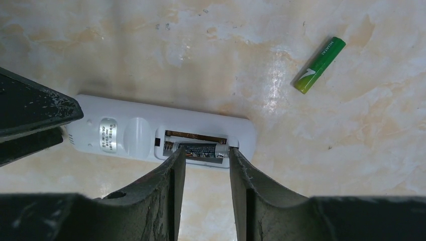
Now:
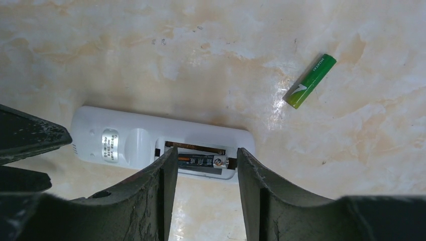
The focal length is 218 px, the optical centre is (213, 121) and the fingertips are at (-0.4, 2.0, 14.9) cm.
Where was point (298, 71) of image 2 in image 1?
[306, 55]
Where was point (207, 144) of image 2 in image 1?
[209, 133]
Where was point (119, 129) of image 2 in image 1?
[118, 118]
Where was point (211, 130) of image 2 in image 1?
[213, 119]
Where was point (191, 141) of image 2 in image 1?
[192, 130]
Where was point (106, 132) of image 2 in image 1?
[104, 121]
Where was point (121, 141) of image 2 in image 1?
[120, 130]
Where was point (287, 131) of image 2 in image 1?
[294, 117]
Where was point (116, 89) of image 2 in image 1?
[118, 77]
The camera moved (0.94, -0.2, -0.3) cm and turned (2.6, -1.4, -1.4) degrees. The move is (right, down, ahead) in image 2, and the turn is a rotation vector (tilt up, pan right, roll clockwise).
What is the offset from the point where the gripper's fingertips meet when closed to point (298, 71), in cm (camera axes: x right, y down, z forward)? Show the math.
In image 1: (306, 55)
Lens distortion: small
Corrected for the turn = (306, 55) rotated by (-2.6, 1.4, 1.4) degrees = (313, 67)
Disparity in x = 313 − 298 = 15 px
Pixels from centre = 313 − 213 = 100 px
Depth = (focal length × move right − pixels from centre × move ahead) / disparity = (218 × 0.94 − 100 × (-0.3)) / 15 = (204.92 − (-30)) / 15 = 234.92 / 15 = 15.7 cm
Right of the camera = (x − centre x) × depth / focal length = (298 − 213) × 15.7 / 218 = 6.1 cm
Down from the camera = (y − centre y) × depth / focal length = (71 − 121) × 15.7 / 218 = -3.6 cm
Offset = (right, down, depth) − fingertips = (6.1, -3.6, 15.7) − (-0.4, 2.0, 14.9) = (6.5, -5.6, 0.8) cm
If I closed now, would that point be between the fingertips? no
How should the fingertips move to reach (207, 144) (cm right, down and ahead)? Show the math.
In image 1: (209, 133)
Lens distortion: small
Corrected for the turn = (209, 133) rotated by (-2.6, 1.4, 1.4) degrees = (214, 143)
Disparity in x = 214 − 207 = 7 px, too small to triangulate
Depth by eye ≈ 16.2 cm
Right of the camera = (x − centre x) × depth / focal length = (207 − 213) × 16.2 / 218 = -0.4 cm
Down from the camera = (y − centre y) × depth / focal length = (144 − 121) × 16.2 / 218 = 1.7 cm
Offset = (right, down, depth) − fingertips = (-0.4, 1.7, 16.2) − (-0.4, 2.0, 14.9) = (0.0, -0.3, 1.3) cm
If I closed now, would that point be between the fingertips? maybe
